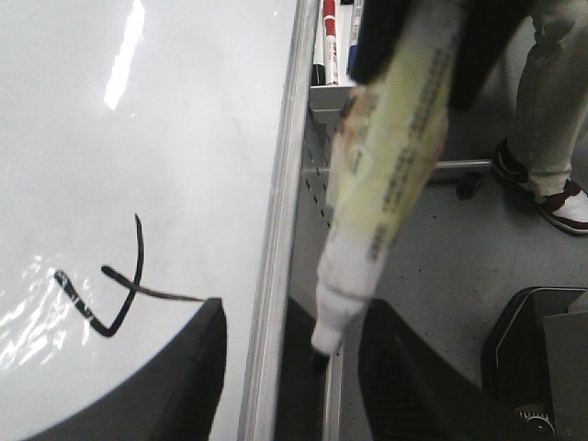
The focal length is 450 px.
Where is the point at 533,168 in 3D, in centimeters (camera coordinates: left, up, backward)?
(-49.6, 7.0, -95.0)

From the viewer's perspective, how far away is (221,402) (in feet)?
0.758

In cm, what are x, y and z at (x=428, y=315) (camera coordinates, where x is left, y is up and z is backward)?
(-30.4, -25.8, -103.4)

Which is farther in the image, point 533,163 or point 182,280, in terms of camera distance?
point 533,163

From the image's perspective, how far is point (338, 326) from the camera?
11.3cm

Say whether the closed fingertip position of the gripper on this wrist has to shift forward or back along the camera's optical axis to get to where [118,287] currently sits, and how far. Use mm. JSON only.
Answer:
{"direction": "forward", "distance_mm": 102}

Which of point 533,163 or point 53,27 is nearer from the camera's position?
point 53,27

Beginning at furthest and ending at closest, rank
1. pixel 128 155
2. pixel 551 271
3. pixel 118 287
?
1. pixel 551 271
2. pixel 128 155
3. pixel 118 287

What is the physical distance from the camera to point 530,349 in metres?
0.817

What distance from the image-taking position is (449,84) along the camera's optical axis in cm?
9.8

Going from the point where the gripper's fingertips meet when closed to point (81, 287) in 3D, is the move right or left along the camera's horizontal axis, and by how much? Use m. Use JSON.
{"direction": "left", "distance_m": 0.097}

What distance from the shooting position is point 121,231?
0.226 meters

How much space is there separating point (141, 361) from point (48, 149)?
10.9cm

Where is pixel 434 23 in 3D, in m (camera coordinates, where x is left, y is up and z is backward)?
(-0.028, 0.036, -0.093)

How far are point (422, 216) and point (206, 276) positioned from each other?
975mm

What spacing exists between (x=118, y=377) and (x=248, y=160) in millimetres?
140

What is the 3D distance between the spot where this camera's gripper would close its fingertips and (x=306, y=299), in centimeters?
36.3

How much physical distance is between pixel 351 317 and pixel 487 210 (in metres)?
1.102

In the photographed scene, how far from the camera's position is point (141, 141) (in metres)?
0.245

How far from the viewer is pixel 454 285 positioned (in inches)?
41.39

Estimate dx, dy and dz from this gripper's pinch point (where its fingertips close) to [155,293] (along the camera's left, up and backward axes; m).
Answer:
(0.069, -0.013, -0.111)

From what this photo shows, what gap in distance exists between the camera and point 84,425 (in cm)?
6.1

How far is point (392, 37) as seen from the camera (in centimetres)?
9.6

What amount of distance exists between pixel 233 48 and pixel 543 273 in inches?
38.14

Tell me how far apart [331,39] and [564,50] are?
0.450 meters

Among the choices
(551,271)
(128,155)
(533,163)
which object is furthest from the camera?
(551,271)
